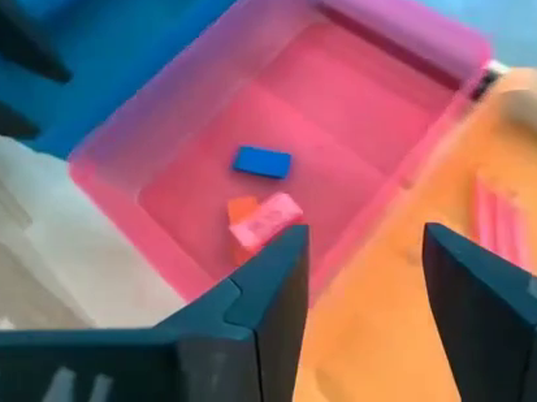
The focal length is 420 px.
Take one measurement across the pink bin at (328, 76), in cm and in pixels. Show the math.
Actual span ≈ 28.8 cm
Edge pixels: (150, 263), (427, 8)
Apparent span = √((427 - 150)² + (263 - 8)²) = 377 px
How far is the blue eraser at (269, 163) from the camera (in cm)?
34.7
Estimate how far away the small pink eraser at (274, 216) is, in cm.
30.3
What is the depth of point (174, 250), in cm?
32.4
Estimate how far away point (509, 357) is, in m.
0.066
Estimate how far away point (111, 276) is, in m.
0.322
